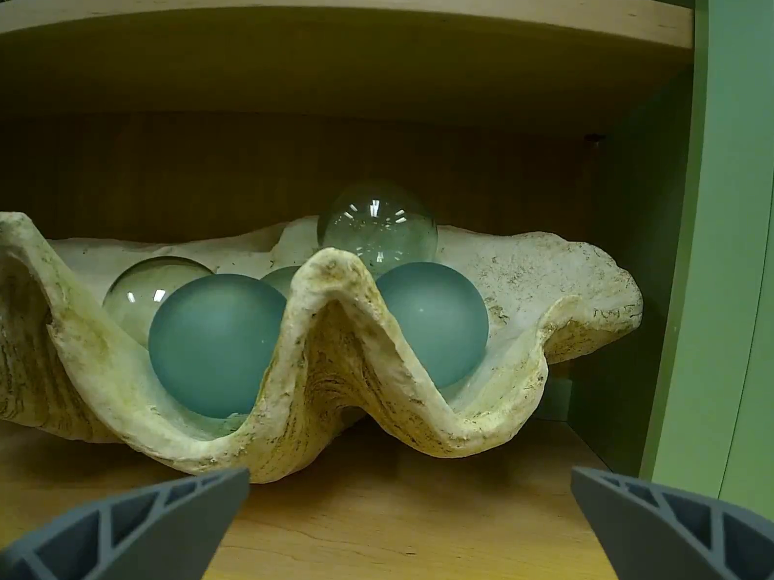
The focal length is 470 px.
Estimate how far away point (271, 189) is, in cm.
56.7
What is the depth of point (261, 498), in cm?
32.1
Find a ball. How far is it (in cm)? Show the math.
Pixel: (217, 329)
Endpoints: (188, 408), (233, 274)
Apparent size = sqrt((233 - 188)^2 + (408 - 274)^2) = 141 px
True size ≈ 8.4 cm
Distance = focal length * true size / apparent size = 470 * 8.4 / 141 = 28.0 cm
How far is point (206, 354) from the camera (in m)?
0.262
